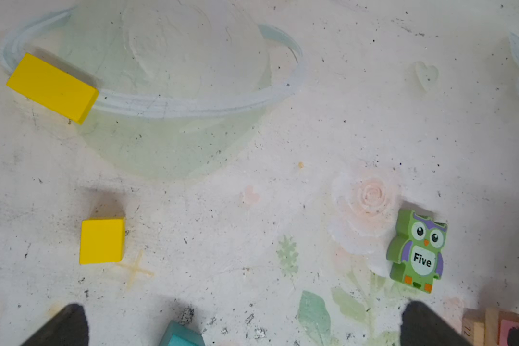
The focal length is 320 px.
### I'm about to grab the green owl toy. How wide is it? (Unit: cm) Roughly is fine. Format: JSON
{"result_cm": 5}

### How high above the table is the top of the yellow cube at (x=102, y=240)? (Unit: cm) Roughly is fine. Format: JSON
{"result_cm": 3}

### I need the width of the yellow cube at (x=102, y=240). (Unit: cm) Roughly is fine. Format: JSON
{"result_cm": 3}

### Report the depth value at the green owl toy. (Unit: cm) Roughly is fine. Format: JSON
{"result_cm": 33}

